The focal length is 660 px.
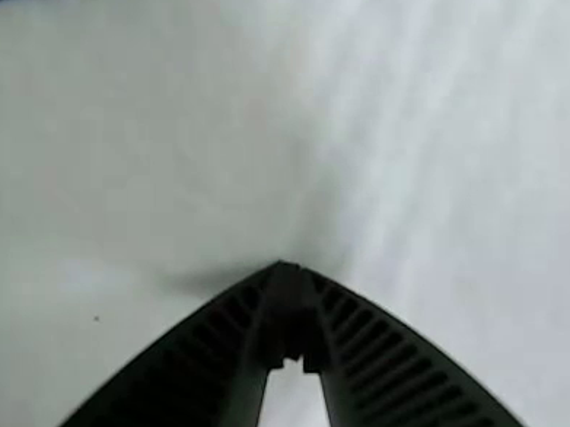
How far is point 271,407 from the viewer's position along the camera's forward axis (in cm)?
13.2

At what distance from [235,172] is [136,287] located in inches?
1.16

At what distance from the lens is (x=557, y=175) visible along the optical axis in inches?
4.42

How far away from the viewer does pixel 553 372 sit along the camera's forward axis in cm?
12.4

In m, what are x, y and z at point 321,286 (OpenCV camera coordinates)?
(0.007, 0.013, 0.117)

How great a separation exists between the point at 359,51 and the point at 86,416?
2.69 inches

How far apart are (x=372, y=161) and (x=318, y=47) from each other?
0.022m

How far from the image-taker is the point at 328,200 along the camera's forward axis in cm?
11.7

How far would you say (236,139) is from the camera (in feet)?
0.378

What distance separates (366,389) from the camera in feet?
0.306

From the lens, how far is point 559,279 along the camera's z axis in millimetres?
118

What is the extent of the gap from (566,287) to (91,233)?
3.45 inches

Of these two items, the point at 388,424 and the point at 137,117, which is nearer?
the point at 388,424

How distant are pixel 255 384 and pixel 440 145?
5.0cm

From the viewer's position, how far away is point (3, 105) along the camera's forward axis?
11.7 centimetres

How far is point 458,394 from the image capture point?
0.303ft

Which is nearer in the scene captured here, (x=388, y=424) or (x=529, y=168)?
(x=388, y=424)

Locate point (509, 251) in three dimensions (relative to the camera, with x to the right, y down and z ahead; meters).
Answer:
(0.041, 0.007, 0.118)

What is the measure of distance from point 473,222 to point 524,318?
0.071 feet

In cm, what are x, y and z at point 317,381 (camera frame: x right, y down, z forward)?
(0.6, 3.2, 12.8)
